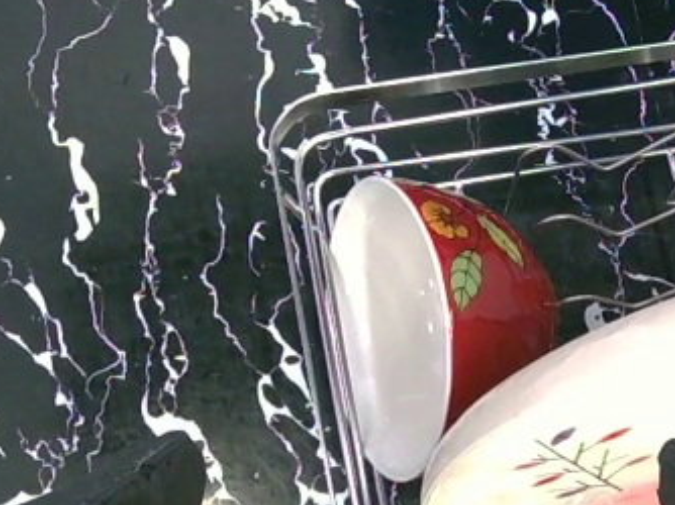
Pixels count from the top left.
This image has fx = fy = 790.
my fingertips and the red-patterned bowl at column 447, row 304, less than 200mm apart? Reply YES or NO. YES
